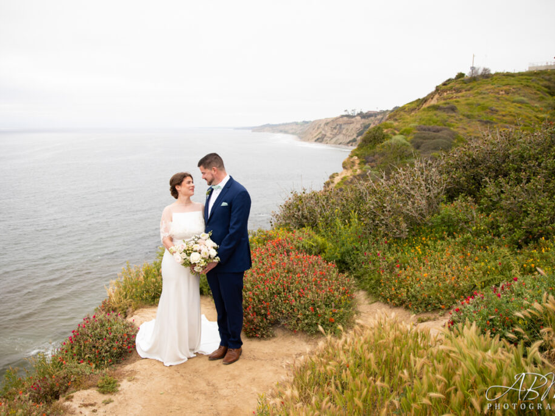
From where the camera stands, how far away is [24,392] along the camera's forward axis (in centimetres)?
587

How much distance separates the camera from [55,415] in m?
4.53

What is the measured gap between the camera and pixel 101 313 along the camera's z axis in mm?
7673

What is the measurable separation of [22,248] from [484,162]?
23.7m

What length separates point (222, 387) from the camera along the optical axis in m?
5.24

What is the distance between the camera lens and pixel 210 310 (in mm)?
8187

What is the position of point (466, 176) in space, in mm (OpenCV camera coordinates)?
(5799, -950, 11088)

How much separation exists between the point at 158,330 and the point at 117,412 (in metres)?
1.56

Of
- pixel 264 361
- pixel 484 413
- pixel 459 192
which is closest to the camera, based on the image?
pixel 484 413

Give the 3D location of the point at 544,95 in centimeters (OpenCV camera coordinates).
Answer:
(3005, -1266, 4084)

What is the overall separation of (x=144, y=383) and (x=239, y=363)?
1.48 m

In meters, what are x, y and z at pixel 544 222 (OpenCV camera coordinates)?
(5.68, 0.31, 7.71)

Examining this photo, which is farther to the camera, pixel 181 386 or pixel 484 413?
pixel 181 386

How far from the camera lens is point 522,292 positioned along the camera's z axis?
195 inches

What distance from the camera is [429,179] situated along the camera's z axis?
1010 centimetres

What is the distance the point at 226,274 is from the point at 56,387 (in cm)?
324

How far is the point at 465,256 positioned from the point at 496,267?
81cm

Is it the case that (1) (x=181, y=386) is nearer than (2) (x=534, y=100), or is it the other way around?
(1) (x=181, y=386)

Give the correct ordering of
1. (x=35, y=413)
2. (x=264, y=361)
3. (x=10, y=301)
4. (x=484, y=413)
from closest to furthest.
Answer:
(x=484, y=413), (x=35, y=413), (x=264, y=361), (x=10, y=301)

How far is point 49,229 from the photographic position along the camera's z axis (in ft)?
82.2

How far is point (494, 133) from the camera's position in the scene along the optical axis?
41.0ft

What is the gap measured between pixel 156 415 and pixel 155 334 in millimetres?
1694
